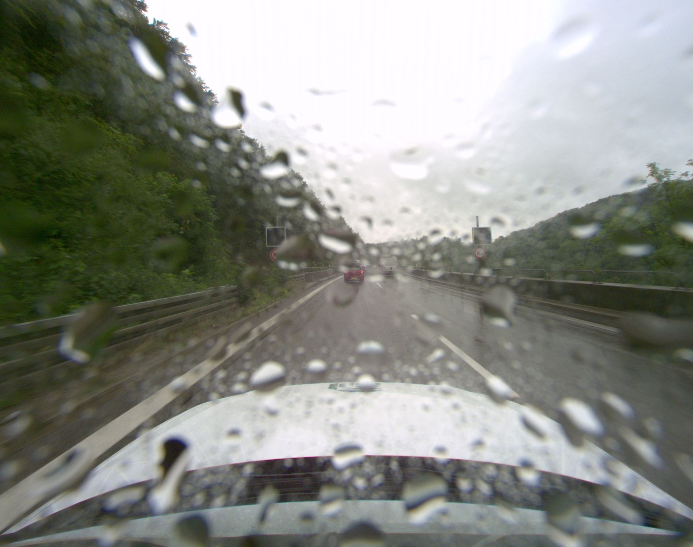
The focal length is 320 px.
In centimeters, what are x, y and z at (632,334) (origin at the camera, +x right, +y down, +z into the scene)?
(595, 125, 661)

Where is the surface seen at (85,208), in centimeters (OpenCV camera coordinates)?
(-648, -159, 793)

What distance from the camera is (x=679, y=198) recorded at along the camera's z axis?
46.1ft

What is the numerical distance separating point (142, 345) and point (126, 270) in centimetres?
348

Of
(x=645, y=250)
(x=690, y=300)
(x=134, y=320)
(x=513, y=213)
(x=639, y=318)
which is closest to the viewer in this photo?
(x=134, y=320)

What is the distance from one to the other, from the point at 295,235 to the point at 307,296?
4.32 m

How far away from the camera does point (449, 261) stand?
64.3 ft

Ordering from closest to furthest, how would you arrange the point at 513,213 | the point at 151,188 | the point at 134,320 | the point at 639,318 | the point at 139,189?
the point at 134,320 < the point at 639,318 < the point at 139,189 < the point at 151,188 < the point at 513,213

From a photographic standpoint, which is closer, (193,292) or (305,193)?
(193,292)

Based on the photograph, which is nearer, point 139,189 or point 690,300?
point 690,300

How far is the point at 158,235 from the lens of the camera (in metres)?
11.4

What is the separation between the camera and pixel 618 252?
1634cm

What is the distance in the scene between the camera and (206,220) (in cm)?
1394

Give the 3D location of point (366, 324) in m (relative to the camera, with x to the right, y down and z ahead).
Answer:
(0.50, 1.27, 8.12)

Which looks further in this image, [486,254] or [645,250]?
[486,254]

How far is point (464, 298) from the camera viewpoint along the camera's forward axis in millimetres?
19366

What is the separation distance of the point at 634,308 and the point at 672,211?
32.4 feet

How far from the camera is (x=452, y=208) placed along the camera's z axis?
63.0ft

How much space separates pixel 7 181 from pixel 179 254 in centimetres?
650

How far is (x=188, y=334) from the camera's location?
6619 millimetres

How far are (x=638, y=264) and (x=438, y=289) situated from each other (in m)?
9.59

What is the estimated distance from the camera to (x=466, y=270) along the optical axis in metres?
19.4

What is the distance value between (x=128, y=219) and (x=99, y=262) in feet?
4.57
